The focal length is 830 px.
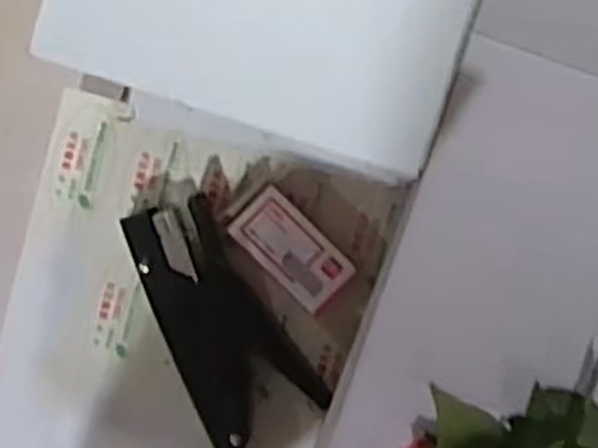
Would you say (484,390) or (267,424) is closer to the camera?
(484,390)

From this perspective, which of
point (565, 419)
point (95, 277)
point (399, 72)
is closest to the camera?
point (399, 72)

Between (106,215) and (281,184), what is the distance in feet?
0.345

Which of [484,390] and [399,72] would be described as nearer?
[399,72]

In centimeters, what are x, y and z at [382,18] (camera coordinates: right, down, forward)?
(3.2, -7.9, 31.3)

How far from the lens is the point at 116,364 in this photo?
506 mm

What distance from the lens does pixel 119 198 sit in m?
0.493

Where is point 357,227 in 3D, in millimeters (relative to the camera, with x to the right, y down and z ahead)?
(34, 2, 485)

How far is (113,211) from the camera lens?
1.622 feet

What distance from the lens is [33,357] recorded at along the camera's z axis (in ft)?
1.671

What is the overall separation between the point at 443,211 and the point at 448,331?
6.6cm

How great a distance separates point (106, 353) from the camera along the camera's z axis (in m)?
0.506

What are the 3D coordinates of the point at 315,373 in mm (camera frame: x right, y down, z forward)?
(10, 86, 489)

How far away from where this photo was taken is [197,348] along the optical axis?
481 mm

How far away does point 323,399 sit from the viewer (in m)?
0.487

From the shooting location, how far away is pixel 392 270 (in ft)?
1.493

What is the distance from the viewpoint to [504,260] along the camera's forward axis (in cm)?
45.2

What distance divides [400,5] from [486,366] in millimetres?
226

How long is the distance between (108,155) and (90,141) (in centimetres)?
1.3

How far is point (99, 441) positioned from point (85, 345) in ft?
0.185

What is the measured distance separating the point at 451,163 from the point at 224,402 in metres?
0.186

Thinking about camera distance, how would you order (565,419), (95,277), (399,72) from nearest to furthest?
(399,72) → (565,419) → (95,277)

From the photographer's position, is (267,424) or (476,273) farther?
(267,424)
